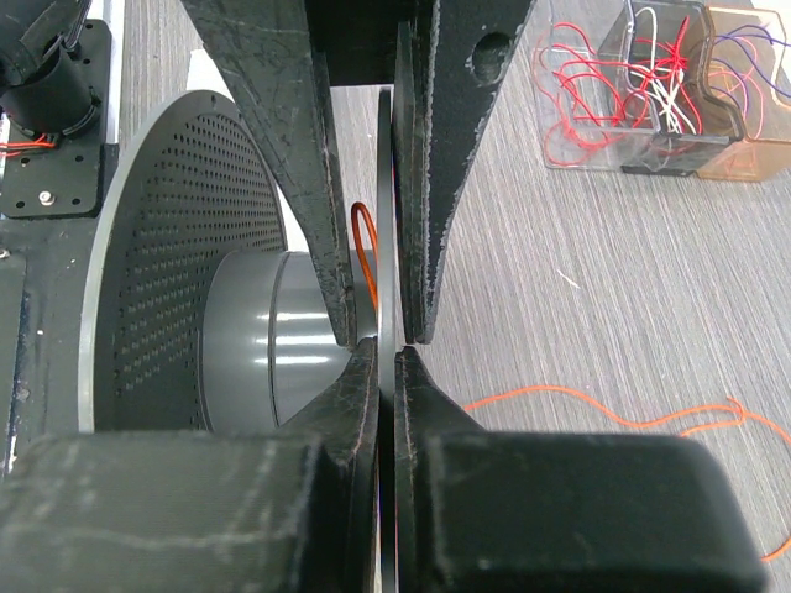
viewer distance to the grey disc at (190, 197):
0.157 m
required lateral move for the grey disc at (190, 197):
left
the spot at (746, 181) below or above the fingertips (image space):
above
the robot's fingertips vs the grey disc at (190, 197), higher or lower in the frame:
lower
